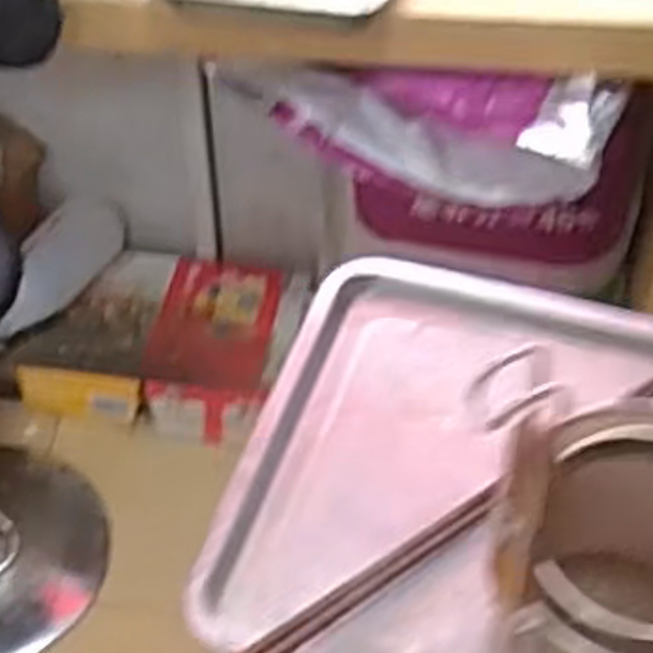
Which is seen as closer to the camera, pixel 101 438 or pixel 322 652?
pixel 322 652

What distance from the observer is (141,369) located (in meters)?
1.737

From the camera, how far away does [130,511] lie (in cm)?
172.4

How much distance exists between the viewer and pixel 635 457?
0.654 metres

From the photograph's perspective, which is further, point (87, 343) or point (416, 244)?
point (87, 343)

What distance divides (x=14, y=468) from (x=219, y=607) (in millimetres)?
978

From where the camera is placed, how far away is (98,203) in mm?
1763

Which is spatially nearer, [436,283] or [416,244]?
[436,283]

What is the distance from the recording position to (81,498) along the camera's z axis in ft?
5.385

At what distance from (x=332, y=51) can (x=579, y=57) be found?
258mm

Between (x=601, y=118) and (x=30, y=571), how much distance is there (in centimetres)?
92.5

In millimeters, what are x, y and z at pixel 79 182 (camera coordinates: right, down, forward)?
(-359, -210, 1721)

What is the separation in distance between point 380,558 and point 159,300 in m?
1.067

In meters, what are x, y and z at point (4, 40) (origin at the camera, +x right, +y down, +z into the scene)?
(-0.356, -0.317, 1.308)

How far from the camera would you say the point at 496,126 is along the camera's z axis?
1299 millimetres

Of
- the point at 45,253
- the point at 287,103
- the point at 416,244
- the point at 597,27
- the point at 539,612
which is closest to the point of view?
the point at 539,612

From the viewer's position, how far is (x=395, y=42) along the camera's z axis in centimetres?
127.3

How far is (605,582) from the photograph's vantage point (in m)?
0.682

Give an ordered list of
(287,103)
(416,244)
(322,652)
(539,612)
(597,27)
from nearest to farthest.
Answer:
(539,612)
(322,652)
(597,27)
(287,103)
(416,244)

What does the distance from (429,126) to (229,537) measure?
703 millimetres

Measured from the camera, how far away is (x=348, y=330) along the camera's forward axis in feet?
2.857

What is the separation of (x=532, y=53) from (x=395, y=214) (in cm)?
30.2

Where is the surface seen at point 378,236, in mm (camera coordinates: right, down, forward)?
(64, -111, 1494)
